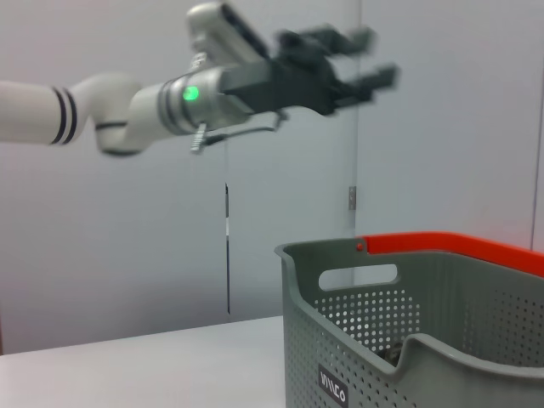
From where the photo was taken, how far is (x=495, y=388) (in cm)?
29.4

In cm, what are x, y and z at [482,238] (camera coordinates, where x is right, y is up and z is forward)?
(26.5, -4.2, 67.0)

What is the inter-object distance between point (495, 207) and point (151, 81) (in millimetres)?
574

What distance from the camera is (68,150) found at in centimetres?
85.7

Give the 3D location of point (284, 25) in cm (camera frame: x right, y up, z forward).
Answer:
(1.2, 31.4, 90.2)

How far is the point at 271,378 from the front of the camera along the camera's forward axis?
2.262 ft

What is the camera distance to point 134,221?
2.969 feet

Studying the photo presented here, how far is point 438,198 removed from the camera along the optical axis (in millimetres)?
746

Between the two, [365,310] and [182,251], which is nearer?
[365,310]

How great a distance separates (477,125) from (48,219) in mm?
681

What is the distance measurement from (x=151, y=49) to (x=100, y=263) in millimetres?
376

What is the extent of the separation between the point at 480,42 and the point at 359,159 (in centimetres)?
32.6

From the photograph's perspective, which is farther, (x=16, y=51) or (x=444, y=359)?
(x=16, y=51)

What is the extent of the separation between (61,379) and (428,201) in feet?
1.860

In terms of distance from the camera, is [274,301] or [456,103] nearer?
[456,103]

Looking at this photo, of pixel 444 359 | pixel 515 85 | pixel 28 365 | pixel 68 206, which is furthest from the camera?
pixel 68 206

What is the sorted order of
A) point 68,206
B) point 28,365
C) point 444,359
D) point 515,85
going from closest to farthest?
point 444,359 < point 515,85 < point 28,365 < point 68,206

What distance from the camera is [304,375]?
523 mm

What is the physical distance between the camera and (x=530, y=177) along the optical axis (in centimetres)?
59.3

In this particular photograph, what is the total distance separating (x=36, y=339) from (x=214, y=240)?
1.126 ft

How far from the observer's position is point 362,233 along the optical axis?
3.113ft

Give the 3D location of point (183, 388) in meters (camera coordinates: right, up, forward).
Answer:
(-0.120, -0.233, 0.665)

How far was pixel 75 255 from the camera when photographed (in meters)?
0.886
